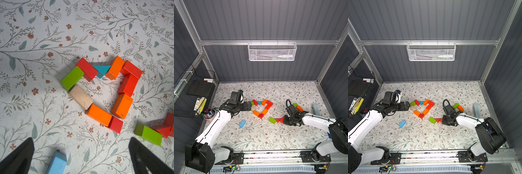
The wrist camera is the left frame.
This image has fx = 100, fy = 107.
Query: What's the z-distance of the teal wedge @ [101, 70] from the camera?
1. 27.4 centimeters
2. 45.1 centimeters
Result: 1. 27.4 centimeters
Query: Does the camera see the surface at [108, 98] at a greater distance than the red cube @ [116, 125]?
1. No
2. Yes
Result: 2. Yes
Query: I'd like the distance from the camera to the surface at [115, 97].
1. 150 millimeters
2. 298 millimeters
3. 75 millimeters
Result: 2. 298 millimeters
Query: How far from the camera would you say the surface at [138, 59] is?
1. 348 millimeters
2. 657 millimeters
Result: 1. 348 millimeters
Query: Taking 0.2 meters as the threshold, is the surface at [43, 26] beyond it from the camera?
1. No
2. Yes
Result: 2. Yes
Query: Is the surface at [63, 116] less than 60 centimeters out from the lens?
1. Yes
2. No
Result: 1. Yes
